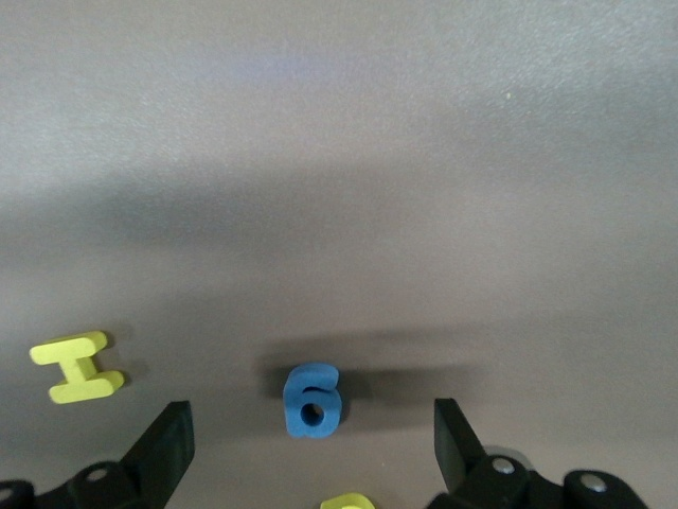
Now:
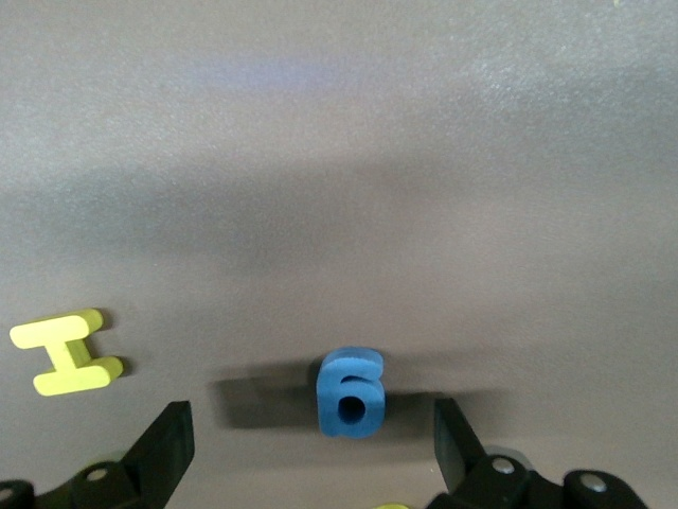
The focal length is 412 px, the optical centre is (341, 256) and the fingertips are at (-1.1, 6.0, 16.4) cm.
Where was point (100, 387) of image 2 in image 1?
[104, 396]
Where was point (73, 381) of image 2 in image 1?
[82, 391]
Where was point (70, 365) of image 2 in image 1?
[79, 378]
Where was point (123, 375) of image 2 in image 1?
[124, 386]
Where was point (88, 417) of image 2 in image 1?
[93, 422]
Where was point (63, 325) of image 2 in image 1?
[74, 345]
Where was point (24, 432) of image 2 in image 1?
[39, 434]
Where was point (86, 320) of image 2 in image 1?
[93, 341]
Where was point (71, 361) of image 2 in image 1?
[80, 374]
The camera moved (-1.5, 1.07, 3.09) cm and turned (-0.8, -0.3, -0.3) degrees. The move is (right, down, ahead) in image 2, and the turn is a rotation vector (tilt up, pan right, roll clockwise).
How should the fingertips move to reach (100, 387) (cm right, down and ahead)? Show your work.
Match in image 1: (104, 396)
Lens distortion: small
With the camera's turn undone = (104, 396) rotated by (0.8, 0.3, 0.3) degrees = (107, 388)
Parallax in x = 107 - 100 = 7 px, too small to triangulate
Estimated depth ≈ 15.0 cm
Right of the camera = (x - centre x) * depth / focal length = (100 - 341) * 15.0 / 412 = -8.8 cm
Down from the camera = (y - centre y) * depth / focal length = (387 - 256) * 15.0 / 412 = 4.8 cm
From the fingertips = (right, down, depth) - fingertips = (-8.8, 4.8, 15.0) - (-1.1, 6.0, 16.4) = (-7.7, -1.2, -1.4) cm
Between the fingers? no
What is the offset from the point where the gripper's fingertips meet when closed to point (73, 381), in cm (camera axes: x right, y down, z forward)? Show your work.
Match in image 1: (82, 391)
Lens distortion: small
With the camera's turn undone = (82, 391) rotated by (0.8, 0.3, 0.3) degrees = (85, 383)
Parallax in x = 85 - 73 = 12 px
Pixels from centre = 85 - 341 = -256 px
Depth = (focal length * move right - pixels from centre * move ahead) / parallax = (412 * (-1.5) - (-256) * 3.09) / 12 = (-618 - (-791.04)) / 12 = 173.04 / 12 = 14.4 cm
Right of the camera = (x - centre x) * depth / focal length = (73 - 341) * 14.4 / 412 = -9.4 cm
Down from the camera = (y - centre y) * depth / focal length = (381 - 256) * 14.4 / 412 = 4.4 cm
From the fingertips = (right, down, depth) - fingertips = (-9.4, 4.4, 14.4) - (-1.1, 6.0, 16.4) = (-8.3, -1.6, -2.0) cm
Between the fingers? no
